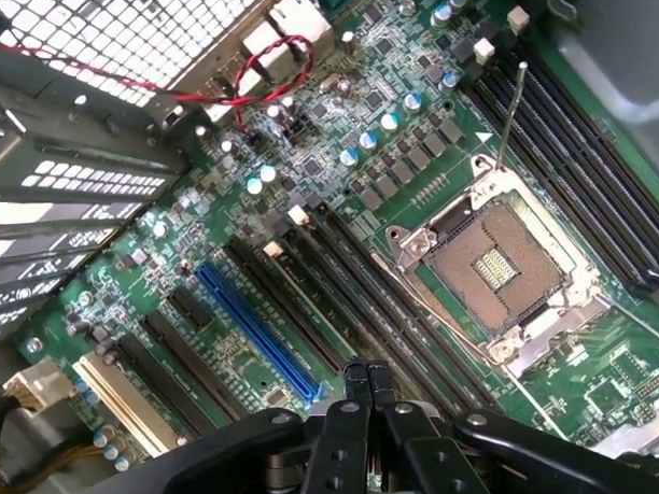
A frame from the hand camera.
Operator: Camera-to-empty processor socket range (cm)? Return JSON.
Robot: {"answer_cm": 21.6}
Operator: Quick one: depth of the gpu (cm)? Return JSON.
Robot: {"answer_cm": null}
